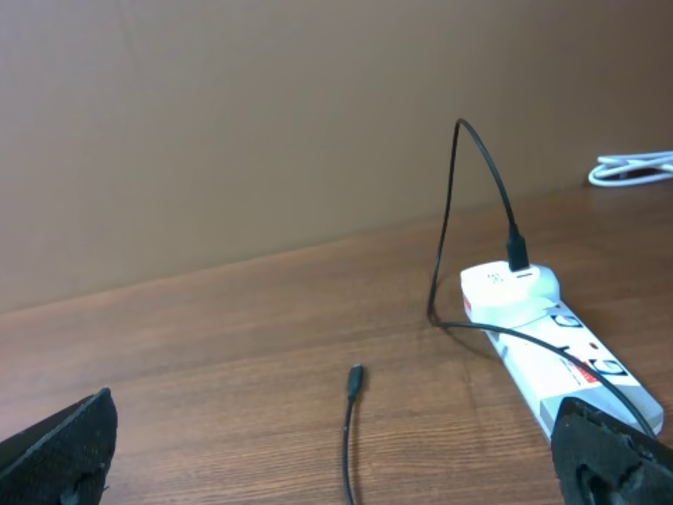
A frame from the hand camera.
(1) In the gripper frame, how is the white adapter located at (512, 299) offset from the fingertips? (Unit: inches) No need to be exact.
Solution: 5 to the right; 4 down; 9 forward
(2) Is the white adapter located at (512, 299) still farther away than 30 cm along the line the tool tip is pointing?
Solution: no
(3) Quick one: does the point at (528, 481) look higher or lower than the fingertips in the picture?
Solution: lower
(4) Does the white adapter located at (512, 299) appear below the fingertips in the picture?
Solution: no
